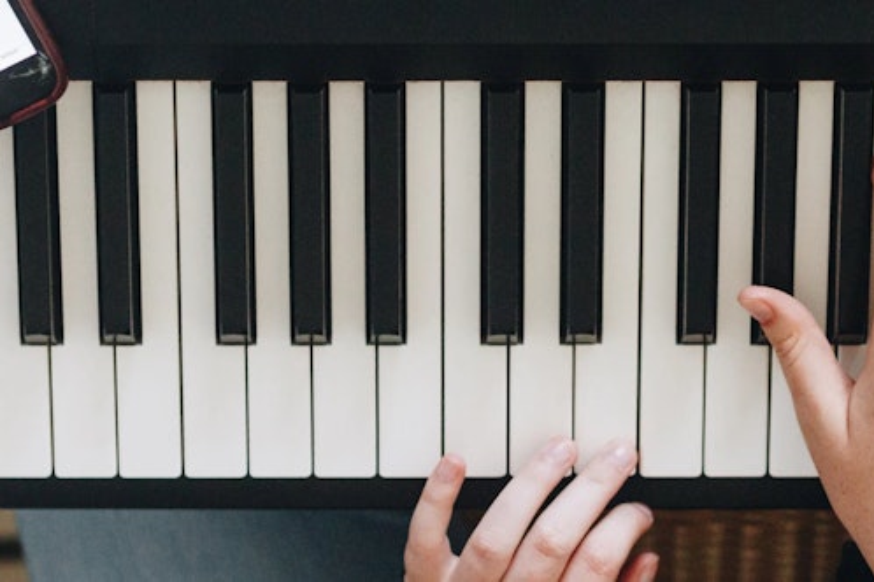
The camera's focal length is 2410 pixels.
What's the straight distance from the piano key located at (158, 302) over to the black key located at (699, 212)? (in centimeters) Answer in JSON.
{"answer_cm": 19.7}

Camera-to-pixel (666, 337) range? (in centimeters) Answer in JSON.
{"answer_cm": 87.7}

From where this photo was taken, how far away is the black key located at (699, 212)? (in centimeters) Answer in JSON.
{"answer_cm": 85.9}

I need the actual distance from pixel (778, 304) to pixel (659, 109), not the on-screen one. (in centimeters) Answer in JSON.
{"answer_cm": 8.2}

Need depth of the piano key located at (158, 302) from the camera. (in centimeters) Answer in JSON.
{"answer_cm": 86.8}

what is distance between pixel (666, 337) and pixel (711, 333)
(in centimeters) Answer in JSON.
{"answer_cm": 1.7}

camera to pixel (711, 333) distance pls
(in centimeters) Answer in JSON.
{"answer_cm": 87.3}

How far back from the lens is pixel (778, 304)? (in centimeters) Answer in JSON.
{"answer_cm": 84.3}

